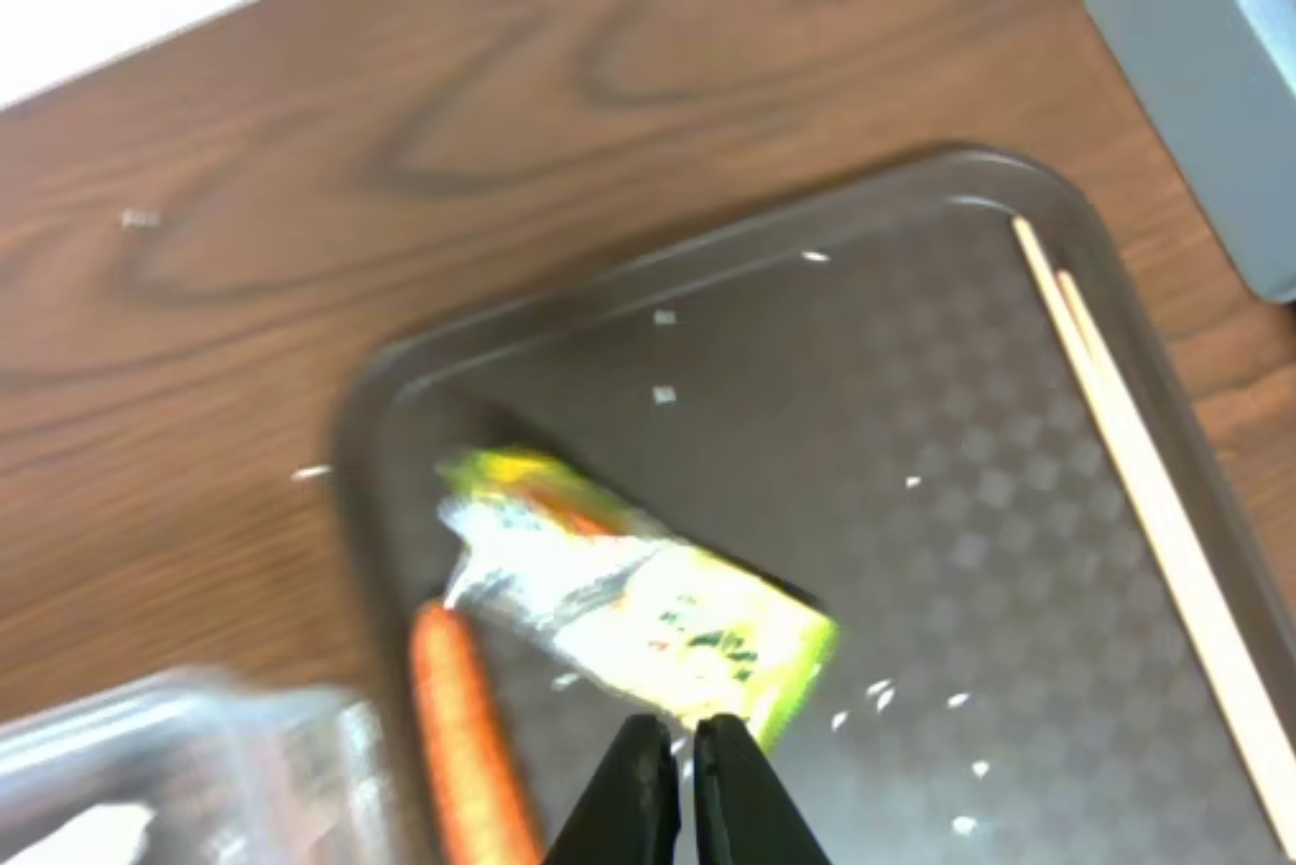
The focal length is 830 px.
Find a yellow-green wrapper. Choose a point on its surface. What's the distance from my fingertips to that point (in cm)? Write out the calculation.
Where the fingertips would meet: at (673, 753), depth ~ 9.5 cm
Yellow-green wrapper: at (641, 603), depth ~ 28.8 cm
Ahead = object depth - fingertip depth = 28.8 - 9.5 = 19.3 cm
Right of the fingertips ~ -1.3 cm
Down from the fingertips ~ 1.6 cm
Distance = sqrt(ahead**2 + right**2 + down**2) = sqrt(19.3**2 + (-1.3)**2 + 1.6**2) = 19.4 cm
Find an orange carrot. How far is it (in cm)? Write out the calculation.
Location: (463, 759)
Edges: (427, 767), (509, 749)
Size in pixels = sqrt((509 - 427)**2 + (767 - 749)**2) = 84 px
Actual size ~ 2.7 cm
Distance from the camera = focal length * actual size / size in pixels = 830 * 2.7 / 84 = 26.7 cm
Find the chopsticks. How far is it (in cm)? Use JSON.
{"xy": [1162, 537], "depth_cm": 29.3}
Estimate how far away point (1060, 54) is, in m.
0.334
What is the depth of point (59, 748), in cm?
29.6
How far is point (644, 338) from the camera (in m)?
0.316
